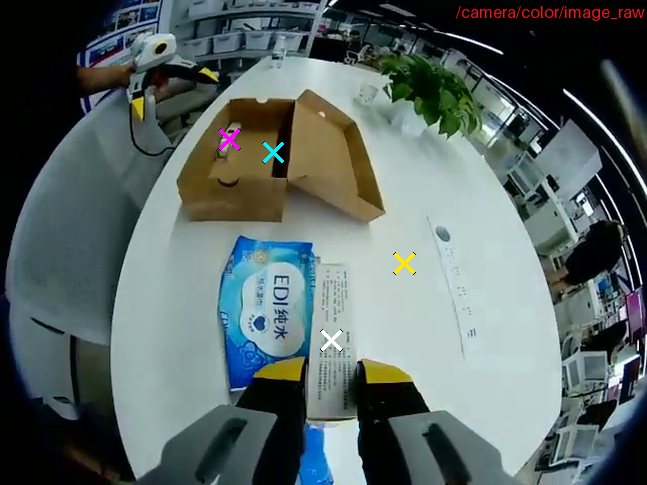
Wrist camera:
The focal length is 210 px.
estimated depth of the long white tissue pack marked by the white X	12.0 cm
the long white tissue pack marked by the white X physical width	2.5 cm
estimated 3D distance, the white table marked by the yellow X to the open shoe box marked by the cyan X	34.1 cm
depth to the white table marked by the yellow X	35.0 cm
